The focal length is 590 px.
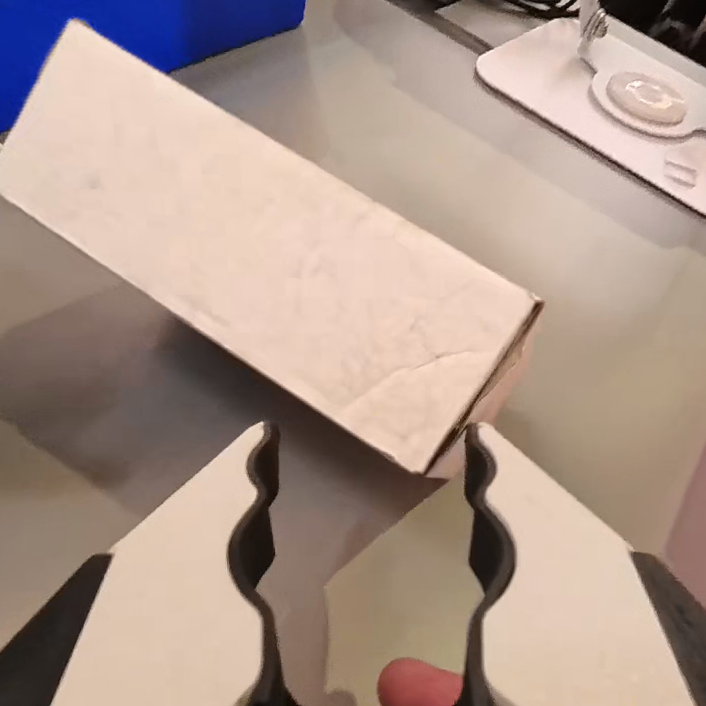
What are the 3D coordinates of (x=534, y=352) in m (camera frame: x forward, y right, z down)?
(0.301, 0.093, 0.005)

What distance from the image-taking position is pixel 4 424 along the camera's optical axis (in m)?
0.231

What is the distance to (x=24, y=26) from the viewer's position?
0.331 m

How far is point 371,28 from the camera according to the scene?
504 millimetres

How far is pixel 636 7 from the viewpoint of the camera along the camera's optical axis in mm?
2046

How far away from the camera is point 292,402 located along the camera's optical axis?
0.844ft

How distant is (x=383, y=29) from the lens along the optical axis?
505 millimetres

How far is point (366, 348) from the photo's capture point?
0.501ft

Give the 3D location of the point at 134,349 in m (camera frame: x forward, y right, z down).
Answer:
(0.265, -0.093, 0.004)

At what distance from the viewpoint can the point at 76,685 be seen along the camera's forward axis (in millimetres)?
65

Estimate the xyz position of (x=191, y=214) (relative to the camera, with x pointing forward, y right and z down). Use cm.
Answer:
(17.2, -4.2, -3.2)

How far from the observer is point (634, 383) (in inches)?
11.67
